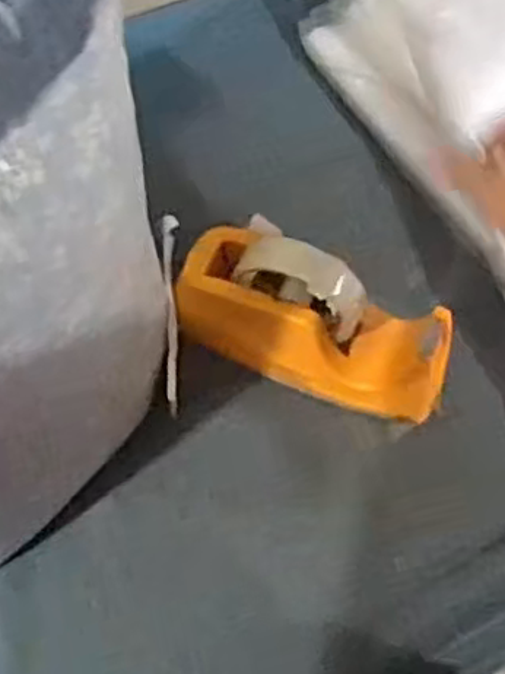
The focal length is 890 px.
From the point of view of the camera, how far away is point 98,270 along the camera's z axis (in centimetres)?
40.4

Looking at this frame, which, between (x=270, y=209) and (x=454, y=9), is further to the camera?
(x=270, y=209)

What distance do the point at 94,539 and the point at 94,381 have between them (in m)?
0.158

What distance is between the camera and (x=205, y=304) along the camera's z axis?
62.6cm

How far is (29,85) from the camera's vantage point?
318 mm

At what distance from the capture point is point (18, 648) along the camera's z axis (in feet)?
1.897

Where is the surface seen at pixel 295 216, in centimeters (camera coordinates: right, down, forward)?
(3.7, -10.5, 76.2)

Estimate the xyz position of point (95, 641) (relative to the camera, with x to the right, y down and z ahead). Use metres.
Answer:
(-0.100, 0.193, 0.587)

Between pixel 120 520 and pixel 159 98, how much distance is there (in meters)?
0.383

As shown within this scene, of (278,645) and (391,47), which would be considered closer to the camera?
(278,645)

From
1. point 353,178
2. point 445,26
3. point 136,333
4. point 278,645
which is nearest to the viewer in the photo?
point 136,333

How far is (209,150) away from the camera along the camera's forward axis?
785 millimetres

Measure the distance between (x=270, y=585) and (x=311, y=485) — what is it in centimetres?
7.0

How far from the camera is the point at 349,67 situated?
29.60 inches

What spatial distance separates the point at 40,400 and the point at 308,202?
0.385 m

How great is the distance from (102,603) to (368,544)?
6.99 inches

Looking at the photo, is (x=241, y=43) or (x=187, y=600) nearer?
(x=187, y=600)

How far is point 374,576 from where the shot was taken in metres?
0.591

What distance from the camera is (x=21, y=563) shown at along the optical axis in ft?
1.962

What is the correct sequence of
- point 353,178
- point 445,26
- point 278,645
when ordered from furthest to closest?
point 353,178
point 445,26
point 278,645

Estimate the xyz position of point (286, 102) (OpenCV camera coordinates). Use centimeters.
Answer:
(3.1, -20.9, 77.8)

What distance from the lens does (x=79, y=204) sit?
365mm

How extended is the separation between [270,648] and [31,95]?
1.306ft
